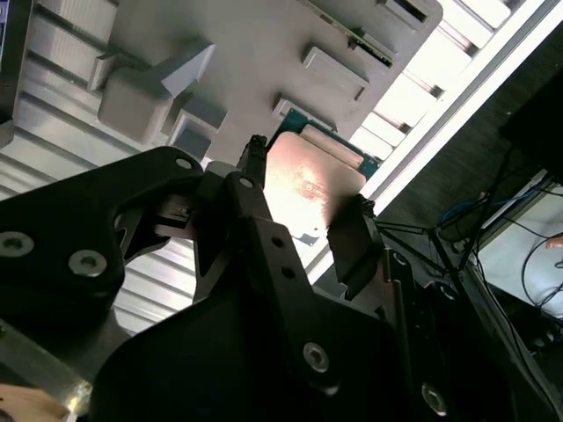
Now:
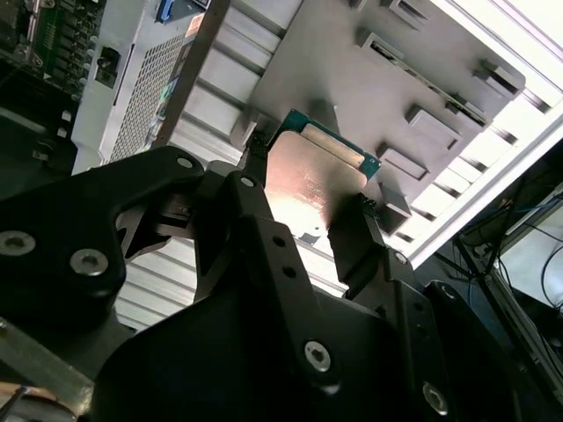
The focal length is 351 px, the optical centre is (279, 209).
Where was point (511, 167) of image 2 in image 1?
[440, 127]
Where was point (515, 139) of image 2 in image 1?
[441, 91]
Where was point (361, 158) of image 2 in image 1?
moved
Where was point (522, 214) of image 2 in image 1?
[498, 206]
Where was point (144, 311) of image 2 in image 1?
hidden
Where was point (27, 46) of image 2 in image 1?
out of view
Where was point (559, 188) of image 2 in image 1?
[536, 178]
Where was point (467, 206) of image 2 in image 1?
[394, 176]
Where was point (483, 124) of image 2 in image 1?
[390, 64]
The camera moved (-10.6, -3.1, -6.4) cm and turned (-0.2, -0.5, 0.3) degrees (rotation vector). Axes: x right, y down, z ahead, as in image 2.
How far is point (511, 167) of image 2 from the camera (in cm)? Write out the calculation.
Same point in image 1: (440, 127)
Lens distortion: small
Corrected for the turn = (440, 127) rotated by (0.2, 0.5, -0.3) degrees = (443, 125)
Parallax in x = 443 - 511 = -68 px
Pixels from centre = 443 - 279 = 164 px
Depth = (focal length * move right - pixels from centre * move ahead) / parallax = (351 * (-10.6) - 164 * (-6.4)) / (-68) = (-3720.6 - (-1049.6)) / (-68) = -2671 / (-68) = 39.3 cm
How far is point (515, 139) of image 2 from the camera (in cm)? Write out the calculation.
Same point in image 1: (441, 91)
Lens distortion: small
Corrected for the turn = (441, 91) rotated by (0.2, 0.5, -0.3) degrees = (444, 88)
Parallax in x = 444 - 515 = -71 px
Pixels from centre = 444 - 279 = 165 px
Depth = (focal length * move right - pixels from centre * move ahead) / parallax = (351 * (-10.6) - 165 * (-6.4)) / (-71) = (-3720.6 - (-1056)) / (-71) = -2664.6 / (-71) = 37.5 cm
